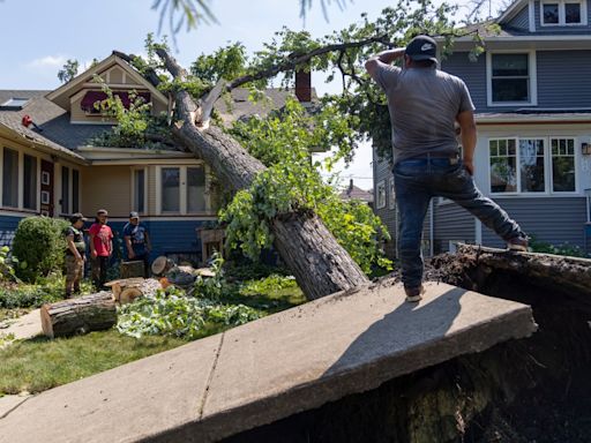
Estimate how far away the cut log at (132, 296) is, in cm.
821.1
